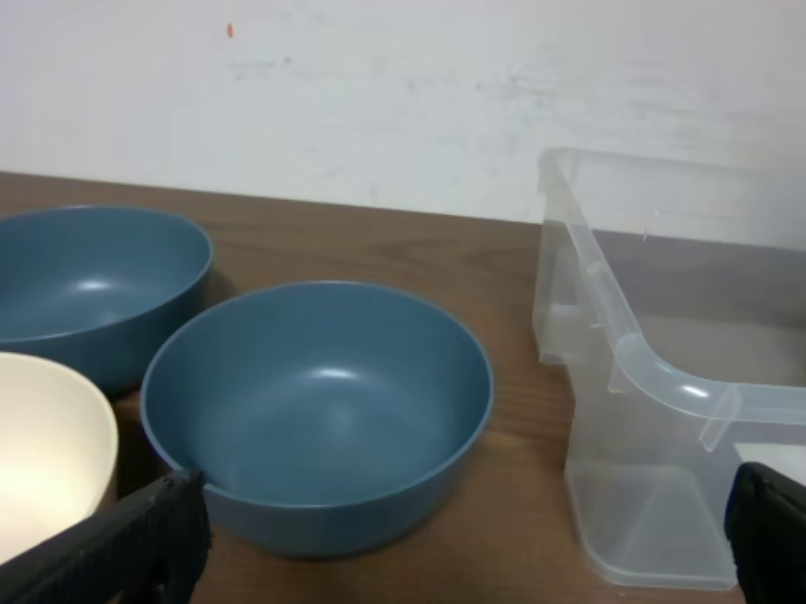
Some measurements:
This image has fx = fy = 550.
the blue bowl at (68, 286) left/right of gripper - Left.
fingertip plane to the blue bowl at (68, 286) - 28.8 centimetres.
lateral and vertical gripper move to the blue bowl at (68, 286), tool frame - 28.5 centimetres left; 9.0 centimetres down.
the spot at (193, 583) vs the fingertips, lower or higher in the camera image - Lower.
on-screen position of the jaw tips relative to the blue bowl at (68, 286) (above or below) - Below.
